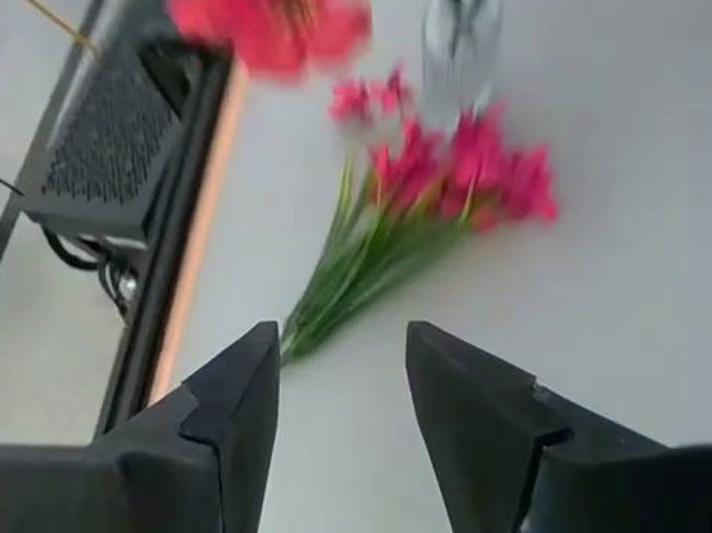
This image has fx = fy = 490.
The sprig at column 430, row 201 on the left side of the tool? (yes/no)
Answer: No.
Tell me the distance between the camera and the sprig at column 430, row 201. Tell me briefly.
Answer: About 29.0 centimetres.
